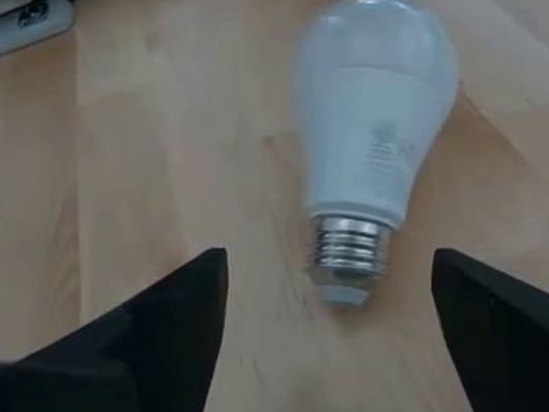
- What lateral offset do the fingertips have to make up to be aligned with the lightbulb (cm)? Reply in plain English.
- Seen from the wrist camera, the lightbulb is offset from the fingertips by 1.6 centimeters right.
- Along the approach axis, how far is the lightbulb ahead of the jaws (cm)? Reply in plain English.
- The approach-axis offset between the TCP and the lightbulb is 4.3 centimeters.
- For the gripper to line up with the lightbulb, what vertical move in the end effector's frame is needed (cm)? Reply in plain English.
- According to the wrist camera, the lightbulb sits relative to the claw's center line at 1.8 centimeters up.
